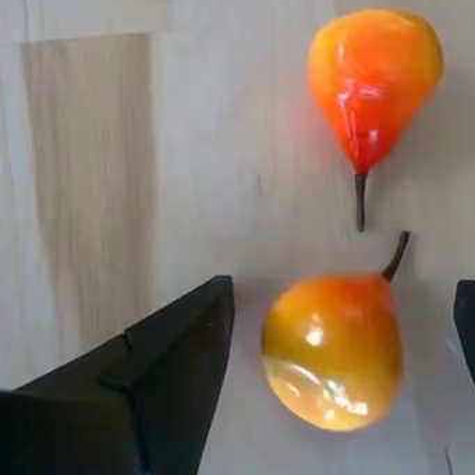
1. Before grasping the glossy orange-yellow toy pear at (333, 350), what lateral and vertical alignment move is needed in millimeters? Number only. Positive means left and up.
[4, -1]
